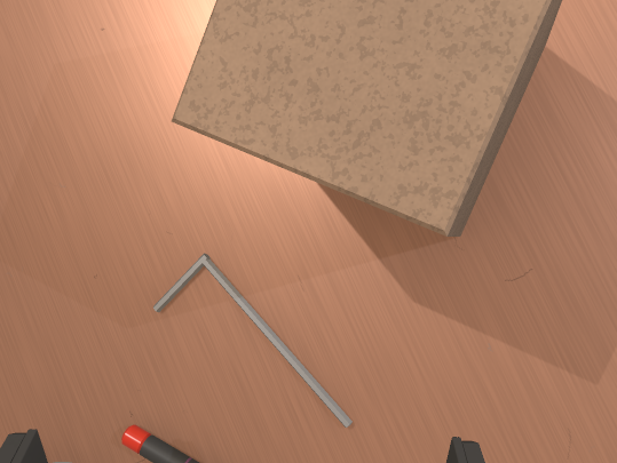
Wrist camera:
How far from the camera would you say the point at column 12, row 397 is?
about 24.1 centimeters

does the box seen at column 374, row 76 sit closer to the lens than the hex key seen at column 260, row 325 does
yes

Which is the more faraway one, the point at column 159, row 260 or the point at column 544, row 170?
the point at column 159, row 260

